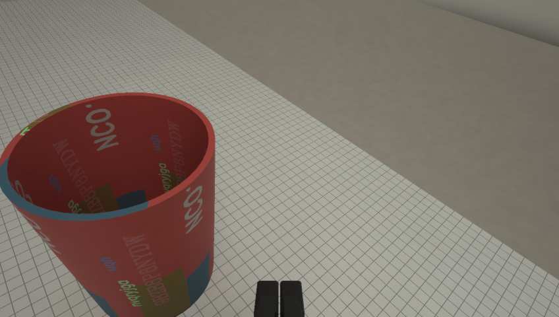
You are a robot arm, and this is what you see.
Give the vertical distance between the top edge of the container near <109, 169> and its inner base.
4.7 in
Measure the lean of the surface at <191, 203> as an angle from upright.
3°
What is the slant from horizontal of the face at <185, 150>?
87°
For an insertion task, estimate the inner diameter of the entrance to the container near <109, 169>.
3.6 in
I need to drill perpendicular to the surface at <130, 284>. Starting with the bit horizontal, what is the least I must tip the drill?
3°
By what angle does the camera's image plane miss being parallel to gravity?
42°
